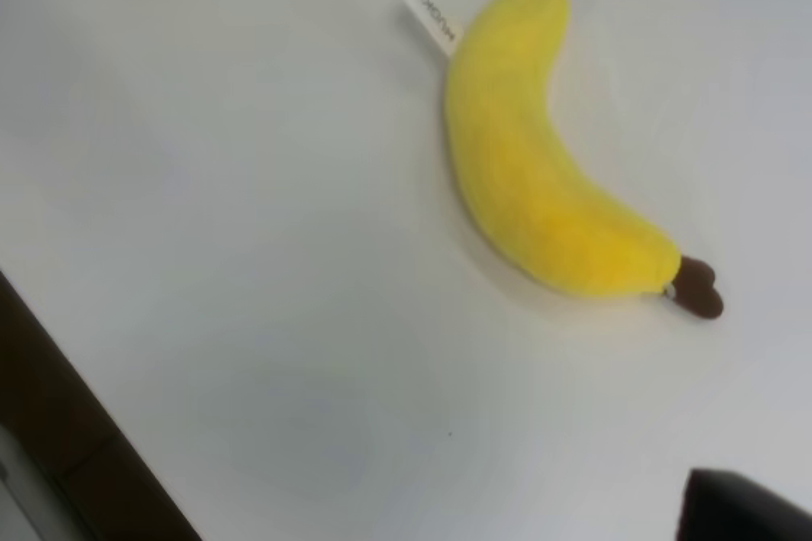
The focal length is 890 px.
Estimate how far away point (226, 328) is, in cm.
37.0
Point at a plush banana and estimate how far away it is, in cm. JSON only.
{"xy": [540, 211], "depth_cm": 33.4}
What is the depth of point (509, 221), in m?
0.340
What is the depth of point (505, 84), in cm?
35.7
